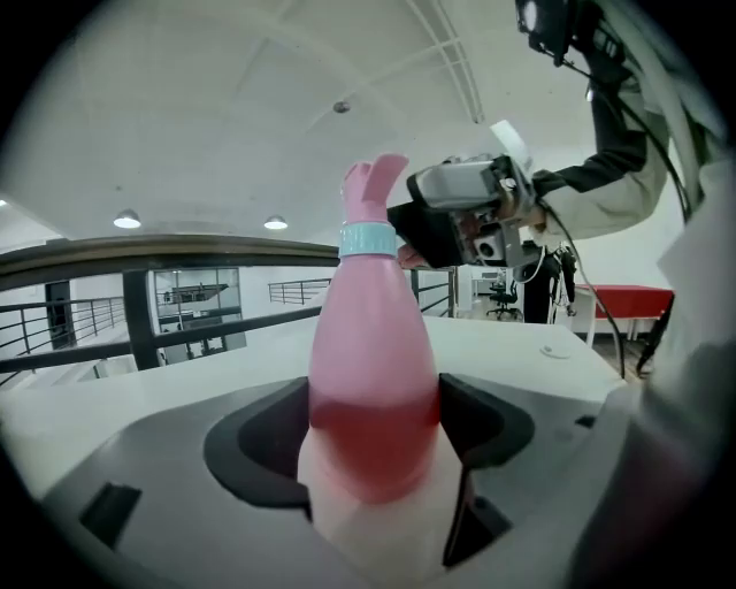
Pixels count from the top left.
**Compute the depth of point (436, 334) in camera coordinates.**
Maybe 0.435 m.

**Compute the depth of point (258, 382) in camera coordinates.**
Maybe 0.229 m.

